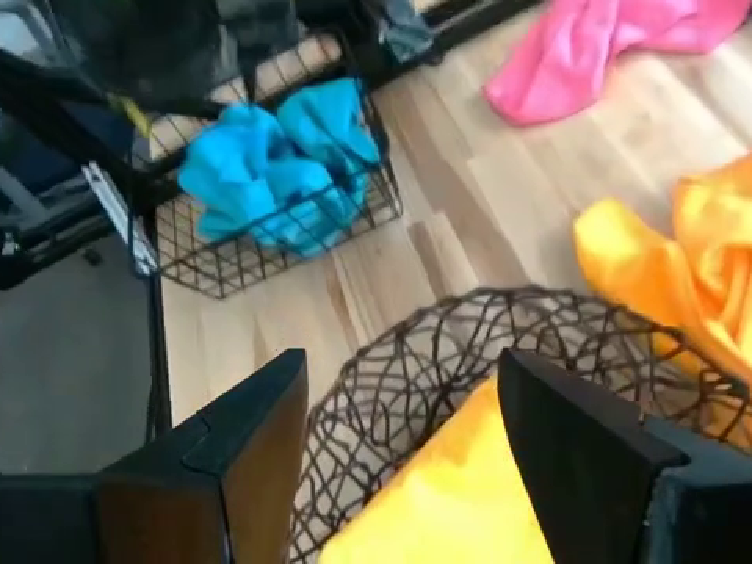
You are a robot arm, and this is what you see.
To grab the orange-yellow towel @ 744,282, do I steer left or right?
right
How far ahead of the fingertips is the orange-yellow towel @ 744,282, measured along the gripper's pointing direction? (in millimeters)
262
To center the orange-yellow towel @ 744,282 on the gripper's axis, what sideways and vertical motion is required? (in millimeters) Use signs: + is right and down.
(282, 77)
